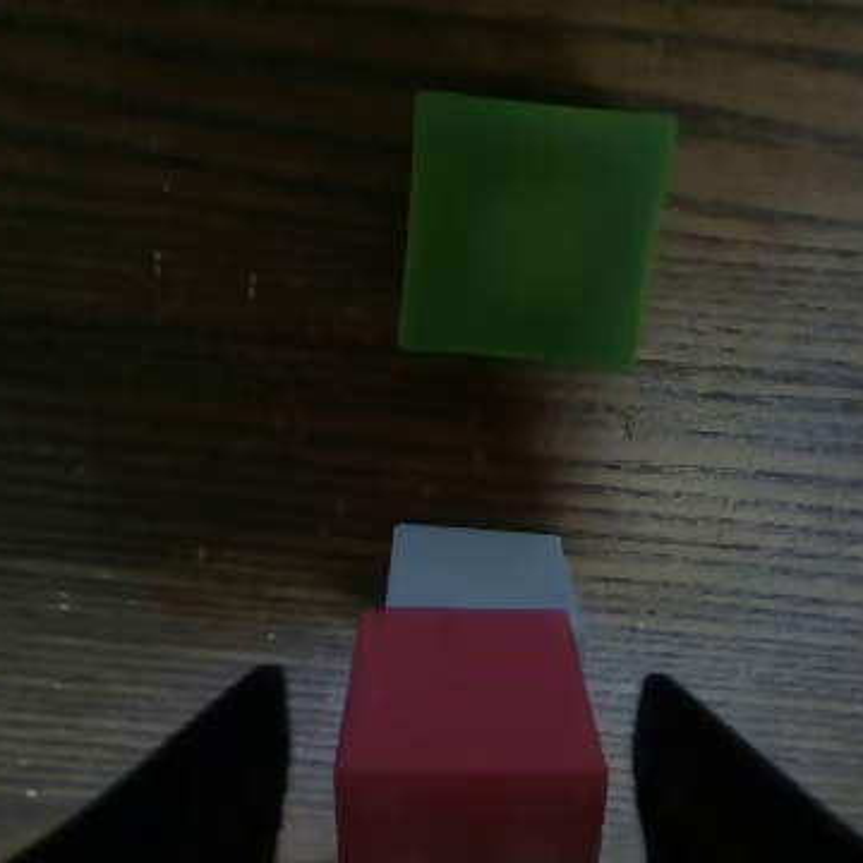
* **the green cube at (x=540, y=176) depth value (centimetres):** 7.7
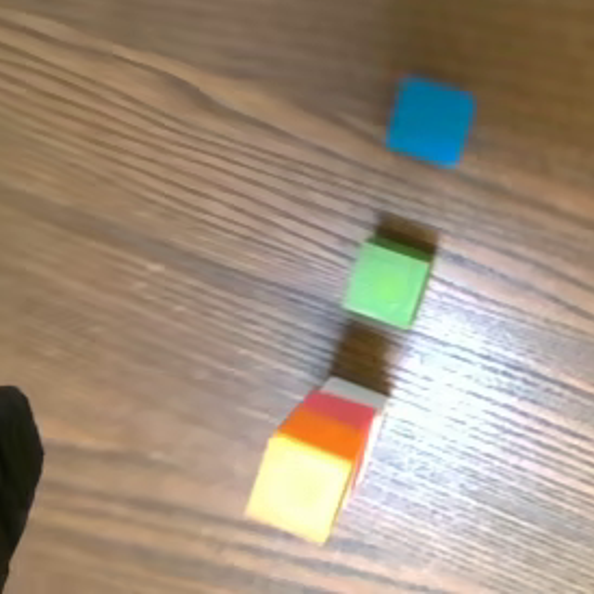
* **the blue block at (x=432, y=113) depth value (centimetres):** 25.3
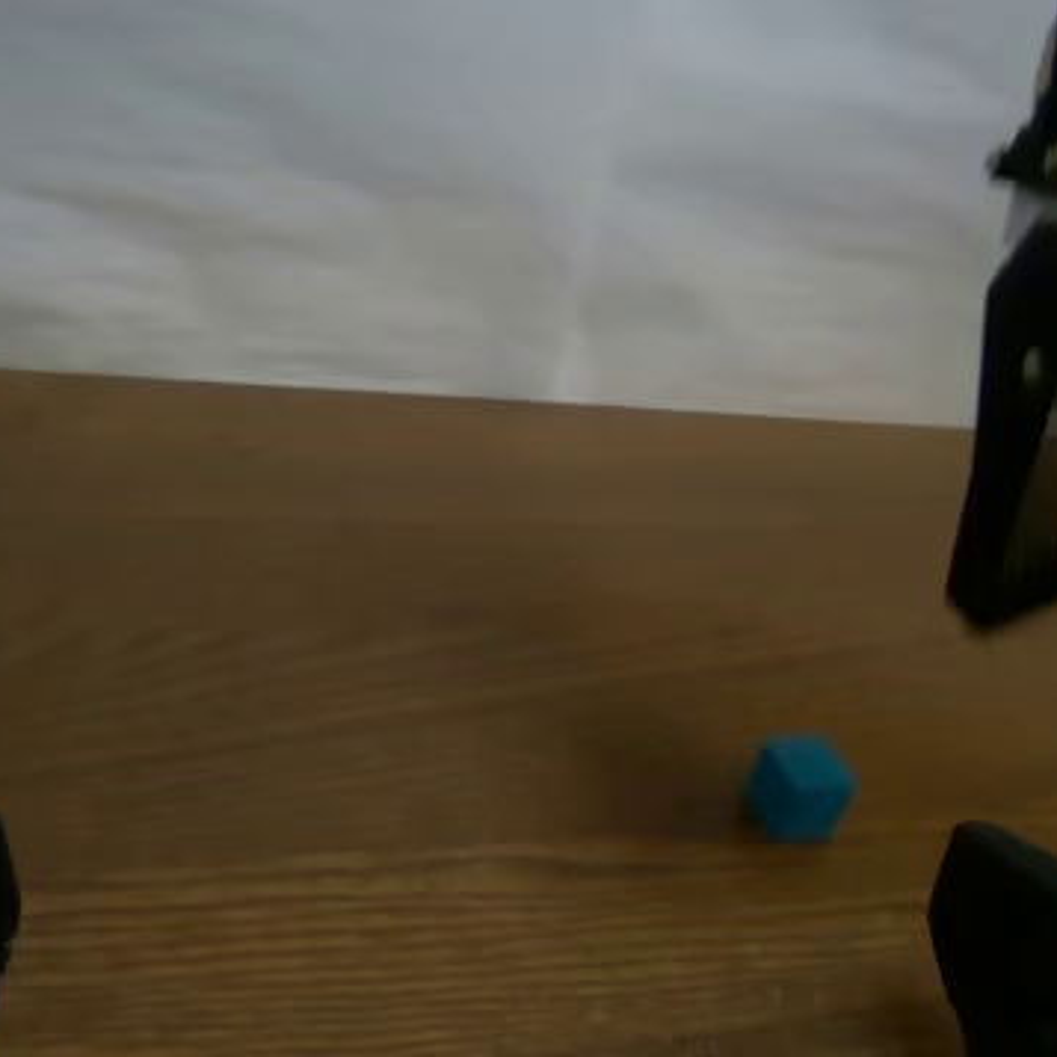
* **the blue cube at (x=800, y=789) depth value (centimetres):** 34.2
